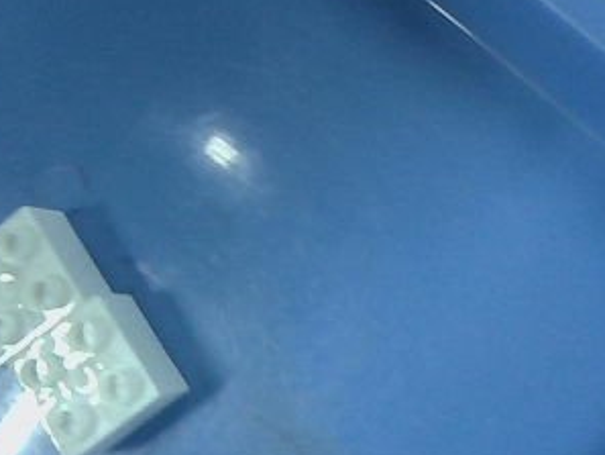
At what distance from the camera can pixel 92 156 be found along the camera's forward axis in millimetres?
274

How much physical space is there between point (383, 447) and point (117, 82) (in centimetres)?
12.7

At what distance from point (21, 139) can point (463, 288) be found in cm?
13.7

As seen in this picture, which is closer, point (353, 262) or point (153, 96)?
point (353, 262)

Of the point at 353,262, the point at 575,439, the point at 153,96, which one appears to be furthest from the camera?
the point at 153,96

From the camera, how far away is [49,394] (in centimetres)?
24.7

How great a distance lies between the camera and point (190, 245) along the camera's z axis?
0.858 feet

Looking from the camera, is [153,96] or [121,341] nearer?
[121,341]

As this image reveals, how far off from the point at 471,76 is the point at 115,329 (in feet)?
0.370

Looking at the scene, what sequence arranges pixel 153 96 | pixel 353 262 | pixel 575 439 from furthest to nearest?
pixel 153 96
pixel 353 262
pixel 575 439

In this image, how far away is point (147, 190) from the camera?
0.267 metres

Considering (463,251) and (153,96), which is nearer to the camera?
(463,251)

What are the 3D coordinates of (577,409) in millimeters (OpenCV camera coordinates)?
(67, 44, 227)

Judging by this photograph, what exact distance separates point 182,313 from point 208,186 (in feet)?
0.116

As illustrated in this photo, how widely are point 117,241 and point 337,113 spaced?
0.072 meters

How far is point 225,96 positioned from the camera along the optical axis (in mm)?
263

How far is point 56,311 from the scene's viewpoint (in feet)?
0.816

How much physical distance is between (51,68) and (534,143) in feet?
0.468

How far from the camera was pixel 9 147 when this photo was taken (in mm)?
282

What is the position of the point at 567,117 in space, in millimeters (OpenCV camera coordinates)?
(67, -28, 235)

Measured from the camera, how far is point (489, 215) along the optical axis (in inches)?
9.37

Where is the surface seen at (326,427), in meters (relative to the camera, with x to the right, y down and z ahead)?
(0.006, 0.051, 0.244)

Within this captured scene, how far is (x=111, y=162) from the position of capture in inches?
10.70
